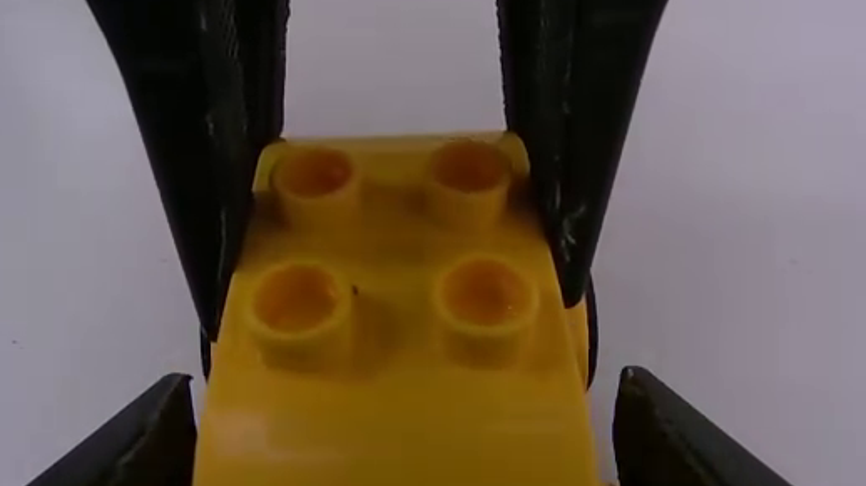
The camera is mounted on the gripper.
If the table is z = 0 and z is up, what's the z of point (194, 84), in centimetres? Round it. It's 7cm up.
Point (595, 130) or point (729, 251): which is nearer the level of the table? It's point (729, 251).
